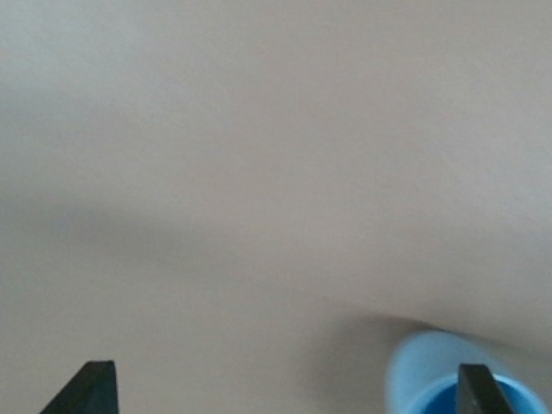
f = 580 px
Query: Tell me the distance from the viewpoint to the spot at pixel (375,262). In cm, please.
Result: 37.6
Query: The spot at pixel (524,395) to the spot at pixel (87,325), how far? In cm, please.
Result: 27.0
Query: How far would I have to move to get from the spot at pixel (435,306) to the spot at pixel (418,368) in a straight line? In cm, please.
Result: 6.8
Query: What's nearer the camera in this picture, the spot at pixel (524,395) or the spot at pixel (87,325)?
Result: spot at pixel (524,395)
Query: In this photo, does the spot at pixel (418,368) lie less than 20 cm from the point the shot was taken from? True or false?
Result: false
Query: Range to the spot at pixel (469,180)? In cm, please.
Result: 36.6
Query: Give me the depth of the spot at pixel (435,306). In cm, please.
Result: 37.7
